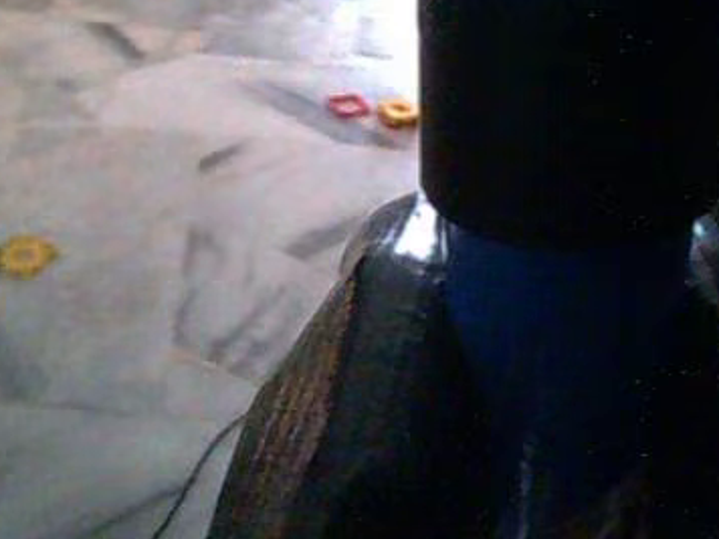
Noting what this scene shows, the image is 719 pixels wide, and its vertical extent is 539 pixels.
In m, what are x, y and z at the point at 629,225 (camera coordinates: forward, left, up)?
(0.059, -0.020, 0.003)

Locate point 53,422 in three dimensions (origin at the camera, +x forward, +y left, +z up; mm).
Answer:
(1066, 360, -179)

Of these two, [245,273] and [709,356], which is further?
[245,273]

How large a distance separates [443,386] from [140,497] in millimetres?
997

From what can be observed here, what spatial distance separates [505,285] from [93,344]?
1.160 metres

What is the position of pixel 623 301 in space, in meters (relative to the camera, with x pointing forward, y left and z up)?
(0.063, -0.020, -0.003)

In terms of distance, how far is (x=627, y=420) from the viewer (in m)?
0.070

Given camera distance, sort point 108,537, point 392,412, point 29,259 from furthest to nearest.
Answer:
point 29,259 → point 108,537 → point 392,412

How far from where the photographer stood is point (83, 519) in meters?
0.980

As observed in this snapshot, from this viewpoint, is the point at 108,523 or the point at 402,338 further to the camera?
the point at 108,523

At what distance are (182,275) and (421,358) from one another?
4.046ft

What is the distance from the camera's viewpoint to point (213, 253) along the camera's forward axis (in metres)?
1.306

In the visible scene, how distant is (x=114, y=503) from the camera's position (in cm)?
99.4

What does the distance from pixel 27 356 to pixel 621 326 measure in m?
1.170

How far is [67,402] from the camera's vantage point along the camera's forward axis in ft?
3.576

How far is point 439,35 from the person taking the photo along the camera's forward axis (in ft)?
0.194

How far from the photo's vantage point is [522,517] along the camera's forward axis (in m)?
0.076

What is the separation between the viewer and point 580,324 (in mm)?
63

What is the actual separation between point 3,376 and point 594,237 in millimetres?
1158

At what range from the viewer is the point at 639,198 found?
0.190ft

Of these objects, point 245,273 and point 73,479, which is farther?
point 245,273

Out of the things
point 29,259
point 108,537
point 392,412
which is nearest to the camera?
point 392,412

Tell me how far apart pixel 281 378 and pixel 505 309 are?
1.9 cm
